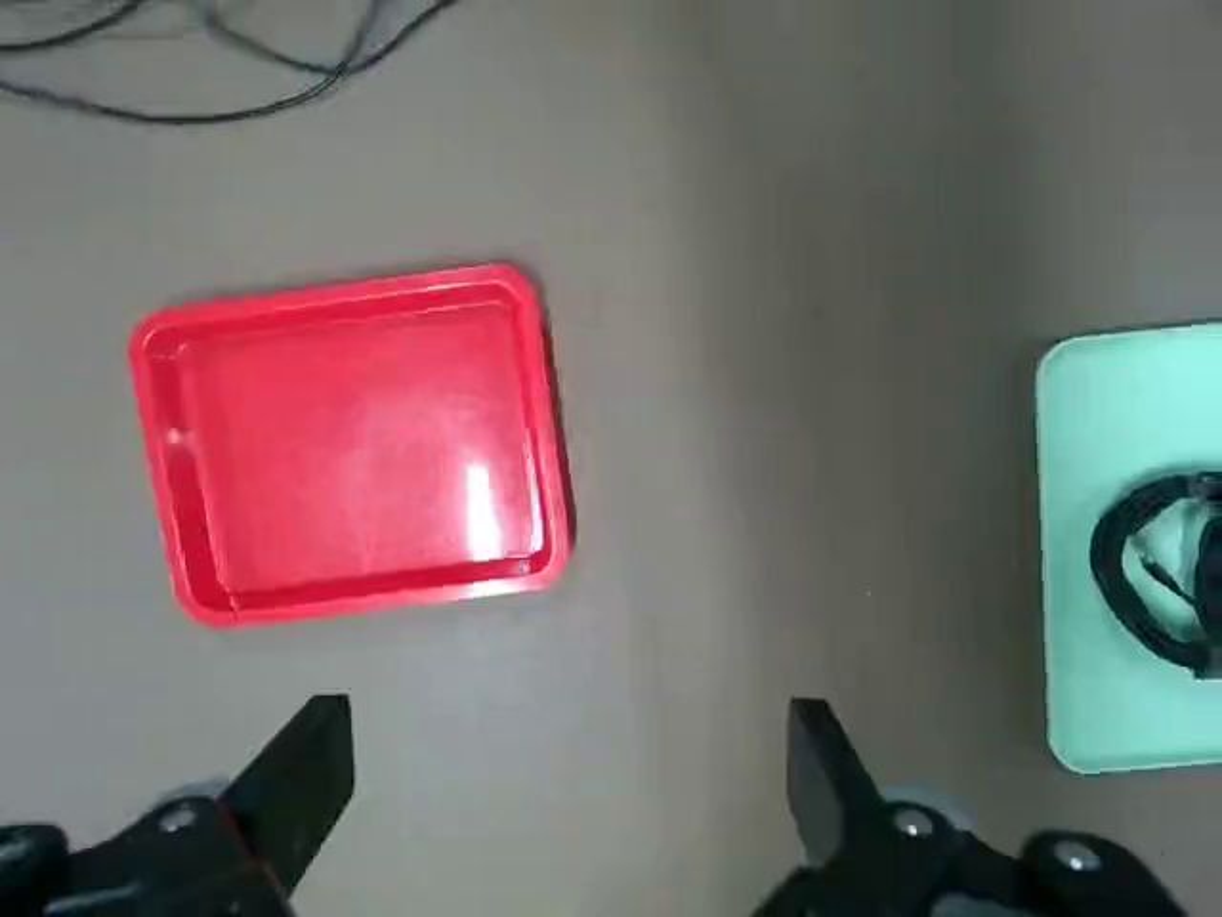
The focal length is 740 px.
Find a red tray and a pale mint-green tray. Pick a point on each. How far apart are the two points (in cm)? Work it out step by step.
Red tray: at (354, 440), depth ≈ 61.8 cm
Pale mint-green tray: at (1127, 402), depth ≈ 61.1 cm
Offset in the image plane ≈ 64.5 cm
Depth offset = 61.8 − 61.1 = 0.7 cm
Total distance = √(offset in the image plane² + depth offset²) = √(64.5² + 0.7²) = 64.5 cm
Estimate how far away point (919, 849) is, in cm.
9.0
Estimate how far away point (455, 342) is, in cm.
61.0
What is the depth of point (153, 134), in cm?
59.6
